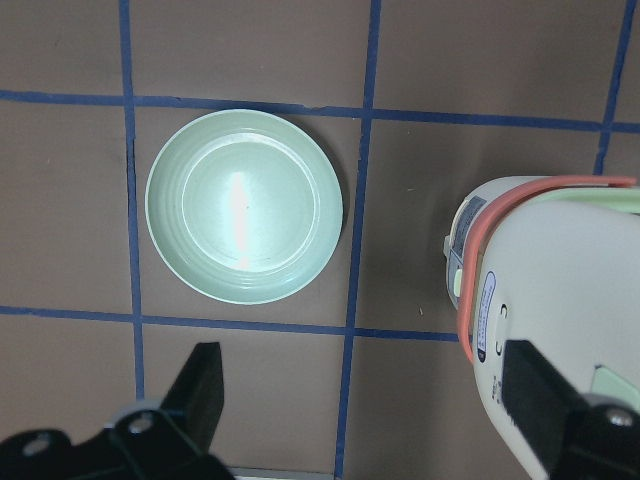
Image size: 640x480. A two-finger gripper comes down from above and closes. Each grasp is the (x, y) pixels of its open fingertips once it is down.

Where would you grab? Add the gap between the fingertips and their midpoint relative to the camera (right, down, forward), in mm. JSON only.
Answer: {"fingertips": [[188, 113], [211, 152]], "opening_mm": 45, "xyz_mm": [-129, -110, 479]}

